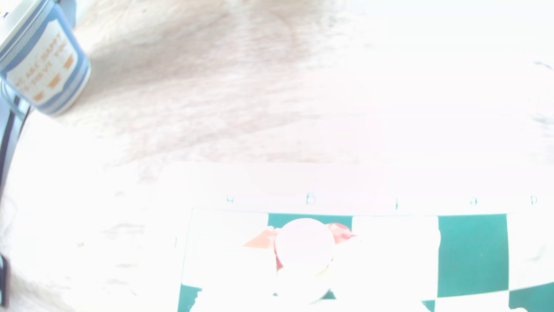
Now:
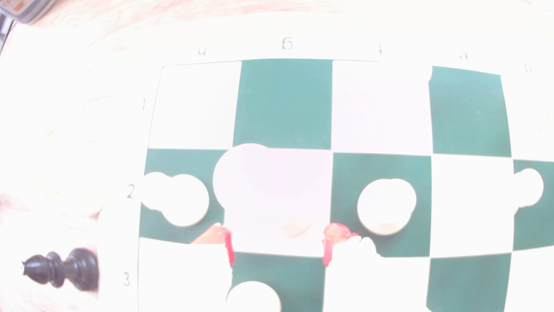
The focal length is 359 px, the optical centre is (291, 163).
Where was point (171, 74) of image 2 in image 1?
[201, 217]
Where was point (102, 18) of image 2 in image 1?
[128, 138]
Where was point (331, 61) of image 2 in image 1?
[350, 217]
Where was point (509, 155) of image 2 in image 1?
[506, 288]
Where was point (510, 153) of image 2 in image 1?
[508, 286]
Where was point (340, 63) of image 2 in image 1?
[359, 218]
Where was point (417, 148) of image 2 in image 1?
[422, 295]
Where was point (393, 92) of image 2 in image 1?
[405, 244]
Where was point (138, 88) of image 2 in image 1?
[169, 225]
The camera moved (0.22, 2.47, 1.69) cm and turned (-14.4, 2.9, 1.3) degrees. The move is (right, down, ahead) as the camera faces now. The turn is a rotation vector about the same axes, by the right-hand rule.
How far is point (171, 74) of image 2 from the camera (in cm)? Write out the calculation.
Match in image 1: (201, 217)
Lens distortion: too large to triangulate
Estimated depth ≈ 14.5 cm
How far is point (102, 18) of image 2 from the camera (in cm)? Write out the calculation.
Match in image 1: (128, 138)
Lens distortion: too large to triangulate
Estimated depth ≈ 16.1 cm
